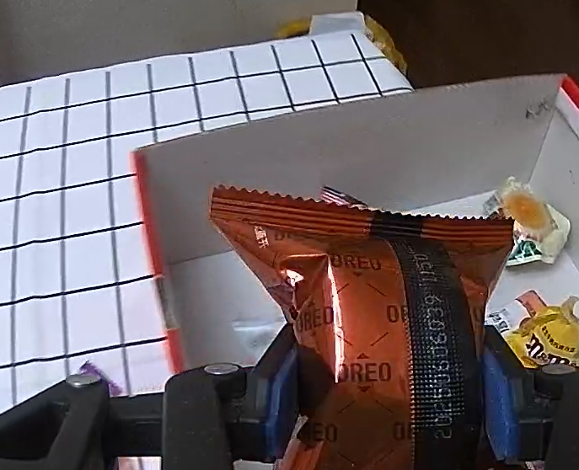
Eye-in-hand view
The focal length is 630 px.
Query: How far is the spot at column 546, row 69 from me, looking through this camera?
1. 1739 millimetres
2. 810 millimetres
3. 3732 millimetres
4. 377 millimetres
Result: 1
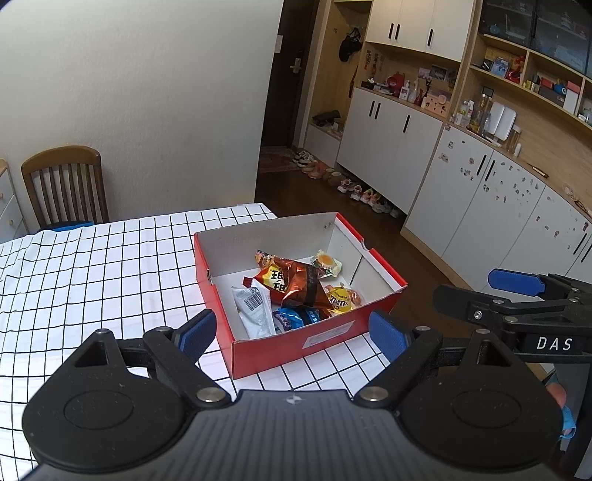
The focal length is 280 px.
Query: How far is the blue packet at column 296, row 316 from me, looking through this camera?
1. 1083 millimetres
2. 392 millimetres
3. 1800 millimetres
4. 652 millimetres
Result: 2
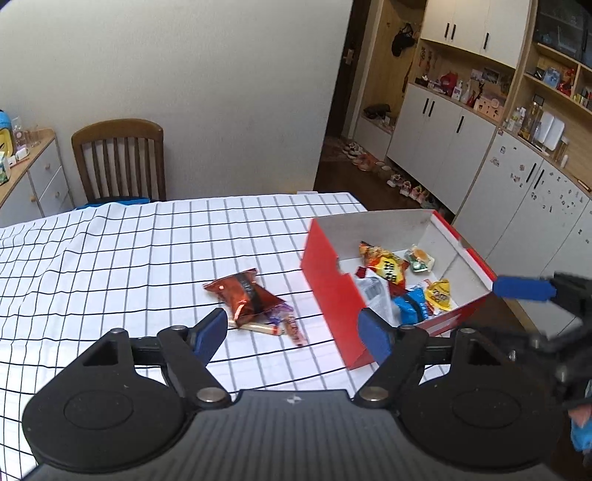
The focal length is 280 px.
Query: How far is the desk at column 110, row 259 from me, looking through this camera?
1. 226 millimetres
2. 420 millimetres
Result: 2
